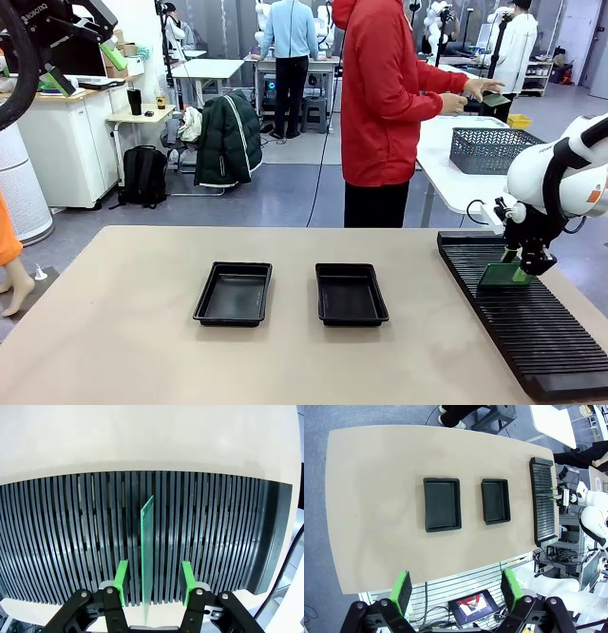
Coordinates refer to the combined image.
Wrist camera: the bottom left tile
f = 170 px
Q: Straight-line distance, the black rack at x=67, y=534 to the spot at x=220, y=429?
A: 199.1 centimeters
B: 22.9 centimeters
C: 47.1 centimeters
D: 96.9 centimeters
A: B
Q: I'd like the distance from the camera to the black rack at x=67, y=534.
A: 4.2 centimeters
B: 17.8 centimeters
C: 8.6 centimeters
A: B
Q: Would the spot at x=19, y=444 be more than 10 centimeters from the camera in this shot?
A: No
B: Yes
A: B
Q: how far is the spot at x=70, y=541 from the spot at x=19, y=444 in real life
A: 29.4 centimeters
B: 14.8 centimeters
C: 20.9 centimeters
D: 10.5 centimeters
A: B
Q: Estimate the camera's range to the spot at x=70, y=541.
A: 18.4 centimeters
B: 33.7 centimeters
A: A
